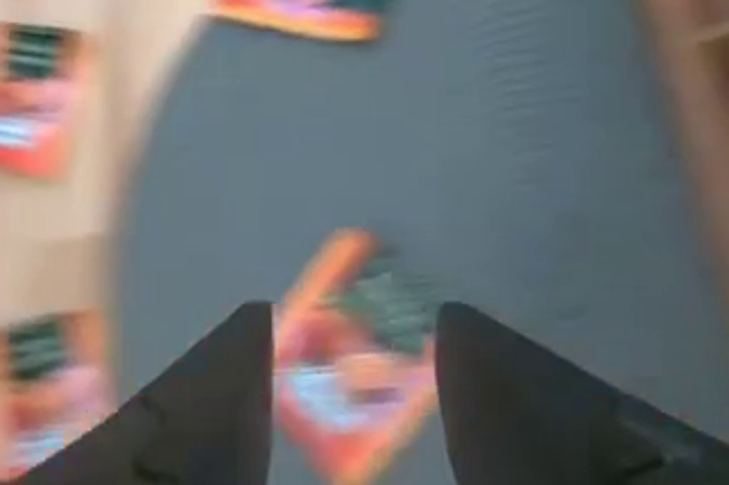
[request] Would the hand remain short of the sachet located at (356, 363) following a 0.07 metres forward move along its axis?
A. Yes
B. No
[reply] A
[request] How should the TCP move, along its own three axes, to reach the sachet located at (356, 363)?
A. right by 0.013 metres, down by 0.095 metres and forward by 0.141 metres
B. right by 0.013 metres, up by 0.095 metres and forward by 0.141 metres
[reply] A
